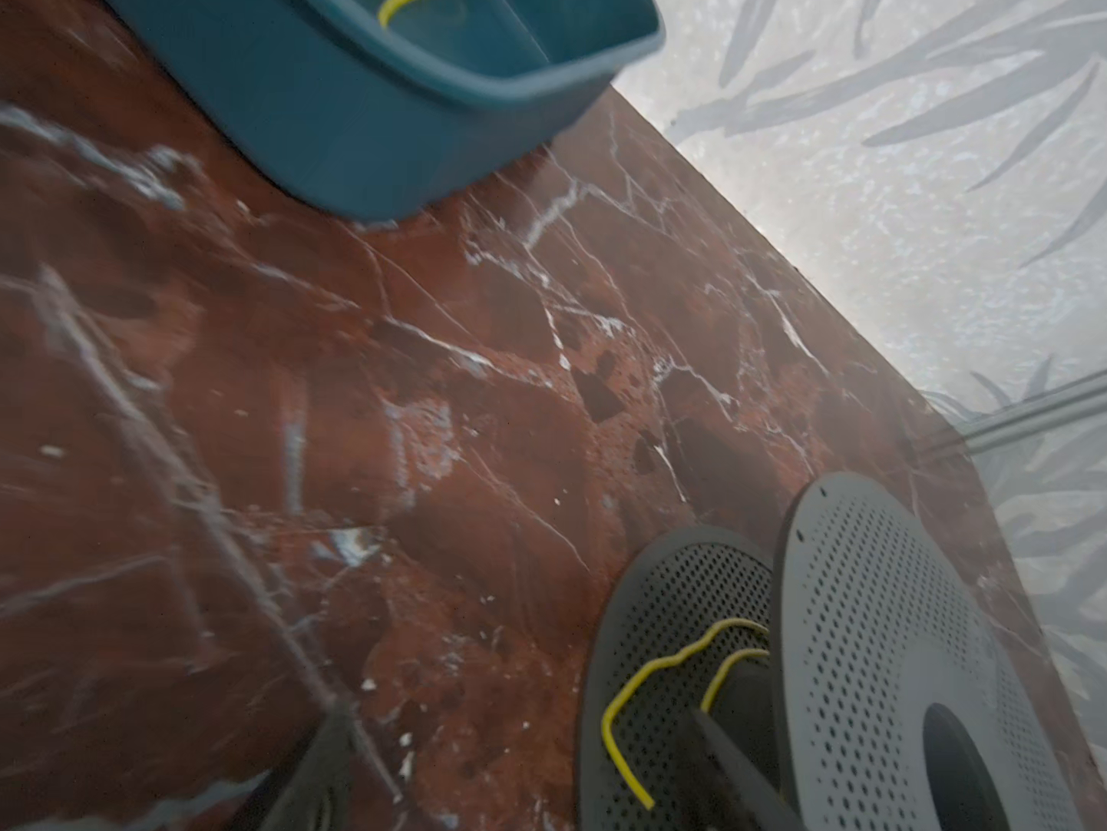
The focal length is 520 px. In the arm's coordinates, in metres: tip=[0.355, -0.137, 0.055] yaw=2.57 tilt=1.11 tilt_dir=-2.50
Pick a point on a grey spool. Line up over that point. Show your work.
Grey spool: pixel (896, 671)
Where the gripper would land: (399, 754)
Gap right in the picture ≈ 0.125 m
Gap up in the picture ≈ 0.018 m
Picture right, in the arm's axes = (cos(yaw), sin(yaw)) = (cos(2.57), sin(2.57)) = (-0.841, 0.541)
Picture up, in the arm's axes = (-sin(yaw), cos(yaw)) = (-0.541, -0.841)
Move = gap right * picture right + gap up * picture up = 0.125 * (-0.841, 0.541) + 0.018 * (-0.541, -0.841) = (-0.115, 0.052) m
Target = tip + move = (0.355, -0.137) + (-0.115, 0.052) = (0.240, -0.085) m
Length of the move = sqrt((-0.115)^2 + 0.052^2) = 0.126 m
Lined up before the move (within 0.02 m)? 0.126 >= 0.02, so no
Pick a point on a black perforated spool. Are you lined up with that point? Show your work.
Black perforated spool: pixel (696, 578)
Where the gripper would land: (399, 754)
Gap right in the picture ≈ 0.126 m
Gap up in the picture ≈ 0.061 m
Picture right, in the arm's axes = (cos(yaw), sin(yaw)) = (cos(2.57), sin(2.57)) = (-0.841, 0.541)
Picture up, in the arm's axes = (-sin(yaw), cos(yaw)) = (-0.541, -0.841)
Move = gap right * picture right + gap up * picture up = 0.126 * (-0.841, 0.541) + 0.061 * (-0.541, -0.841) = (-0.139, 0.017) m
Target = tip + move = (0.355, -0.137) + (-0.139, 0.017) = (0.216, -0.120) m
Length of the move = sqrt((-0.139)^2 + 0.017^2) = 0.140 m
Lined up (within 0.02 m)? 0.140 >= 0.02, so no
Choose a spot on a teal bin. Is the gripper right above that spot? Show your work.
Teal bin: pixel (369, 114)
Where the gripper would land: (399, 754)
Gap right in the picture ≈ -0.048 m
Gap up in the picture ≈ 0.131 m
Picture right, in the arm's axes = (cos(yaw), sin(yaw)) = (cos(2.57), sin(2.57)) = (-0.841, 0.541)
Picture up, in the arm's axes = (-sin(yaw), cos(yaw)) = (-0.541, -0.841)
Move = gap right * picture right + gap up * picture up = -0.048 * (-0.841, 0.541) + 0.131 * (-0.541, -0.841) = (-0.031, -0.136) m
Target = tip + move = (0.355, -0.137) + (-0.031, -0.136) = (0.324, -0.273) m
Length of the move = sqrt((-0.031)^2 + (-0.136)^2) = 0.139 m
Lined up (within 0.02 m)? 0.139 >= 0.02, so no
